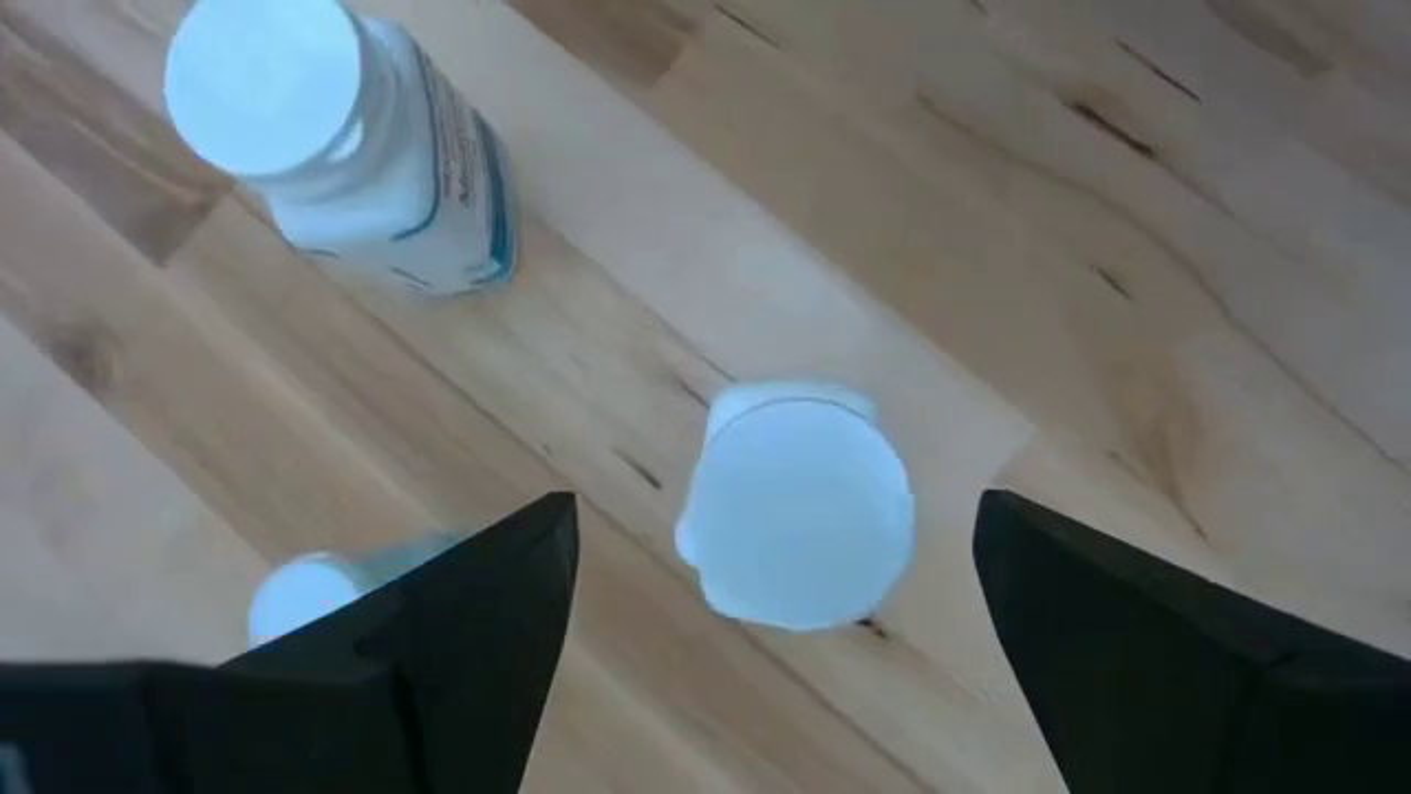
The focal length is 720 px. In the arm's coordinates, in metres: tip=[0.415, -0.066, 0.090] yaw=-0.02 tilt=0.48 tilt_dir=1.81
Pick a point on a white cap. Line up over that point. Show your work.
White cap: pixel (799, 503)
Going straight down, the gripper lands at: (788, 521)
Error right in the image ≈ 0.002 m
Error up in the image ≈ 0.003 m
Image right, in the arm's axes = (cos(yaw), sin(yaw)) = (cos(-0.02), sin(-0.02)) = (1.000, -0.020)
Image up, in the arm's axes = (-sin(yaw), cos(yaw)) = (0.020, 1.000)
Move = error right * image right + error up * image up = 0.002 * (1.000, -0.020) + 0.003 * (0.020, 1.000) = (0.002, 0.003) m
New position = tip + move = (0.415, -0.066) + (0.002, 0.003) = (0.417, -0.063) m
Length of the move = sqrt(0.002^2 + 0.003^2) = 0.004 m
Lined up to begin with (within 0.02 m)? 0.004 < 0.02, so yes
